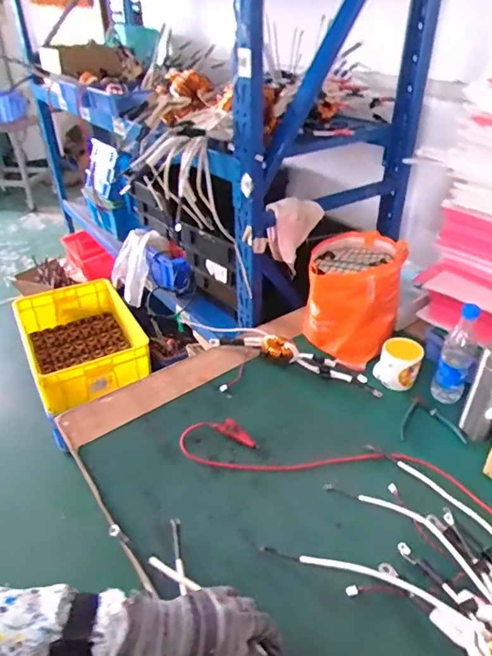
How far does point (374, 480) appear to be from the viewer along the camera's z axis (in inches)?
32.65

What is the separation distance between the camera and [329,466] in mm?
867

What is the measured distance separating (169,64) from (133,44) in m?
0.178

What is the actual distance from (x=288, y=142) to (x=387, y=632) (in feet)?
3.141

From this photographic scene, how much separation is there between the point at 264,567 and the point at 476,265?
801 mm

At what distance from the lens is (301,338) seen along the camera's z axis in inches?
46.14

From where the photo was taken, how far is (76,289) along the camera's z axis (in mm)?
2018

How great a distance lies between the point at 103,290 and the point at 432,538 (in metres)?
1.678

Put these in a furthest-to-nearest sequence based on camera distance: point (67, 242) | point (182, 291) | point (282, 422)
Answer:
point (67, 242), point (182, 291), point (282, 422)

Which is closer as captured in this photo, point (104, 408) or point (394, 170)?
point (104, 408)

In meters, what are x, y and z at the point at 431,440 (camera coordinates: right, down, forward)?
(0.363, 0.221, 0.901)

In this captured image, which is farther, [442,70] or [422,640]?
[442,70]

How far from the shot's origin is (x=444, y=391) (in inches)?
39.70

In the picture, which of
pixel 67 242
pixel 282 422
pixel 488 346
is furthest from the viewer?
pixel 67 242

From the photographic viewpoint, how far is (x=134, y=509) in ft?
2.598

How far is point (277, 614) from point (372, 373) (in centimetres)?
50.8

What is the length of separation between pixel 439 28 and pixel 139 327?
1.522 m

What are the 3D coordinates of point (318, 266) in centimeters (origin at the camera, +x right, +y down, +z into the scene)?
(16.8, -14.3, 106.8)

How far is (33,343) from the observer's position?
1.941 metres

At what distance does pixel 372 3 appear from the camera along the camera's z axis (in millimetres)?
1243

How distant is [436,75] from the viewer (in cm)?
120.7

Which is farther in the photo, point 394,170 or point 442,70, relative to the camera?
point 394,170

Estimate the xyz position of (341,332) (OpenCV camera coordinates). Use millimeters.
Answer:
(220, 11, 1060)
